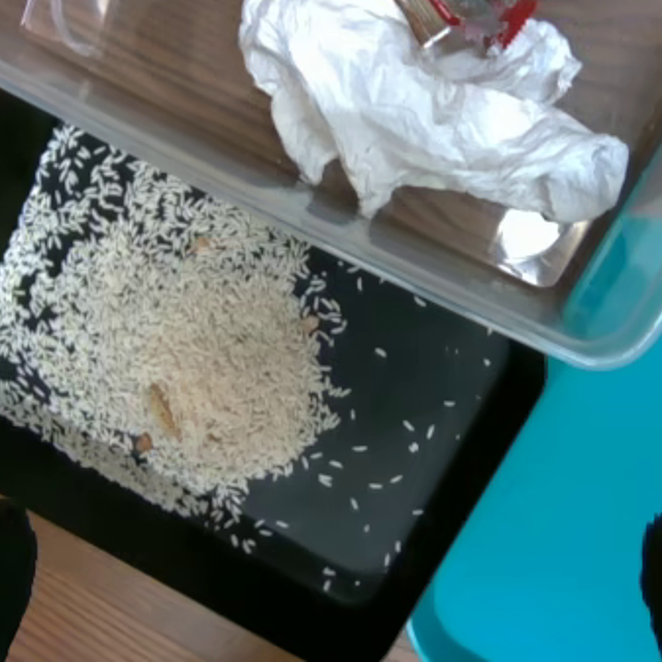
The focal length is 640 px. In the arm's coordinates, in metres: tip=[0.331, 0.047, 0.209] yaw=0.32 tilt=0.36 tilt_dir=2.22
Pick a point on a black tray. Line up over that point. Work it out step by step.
Black tray: pixel (336, 623)
Where the gripper would land: (395, 328)
Offset right in the image ≈ -0.027 m
Offset up in the image ≈ -0.150 m
Image right, in the arm's axes = (cos(yaw), sin(yaw)) = (cos(0.32), sin(0.32)) = (0.949, 0.315)
Image up, in the arm's axes = (-sin(yaw), cos(yaw)) = (-0.315, 0.949)
Move = offset right × image right + offset up × image up = -0.027 × (0.949, 0.315) + (-0.150) × (-0.315, 0.949) = (0.022, -0.151) m
Target = tip + move = (0.331, 0.047) + (0.022, -0.151) = (0.353, -0.104) m
Distance to move = √(0.022² + (-0.151)²) = 0.153 m
Lined up before moving (within 0.02 m)? 0.153 ≥ 0.02, so no
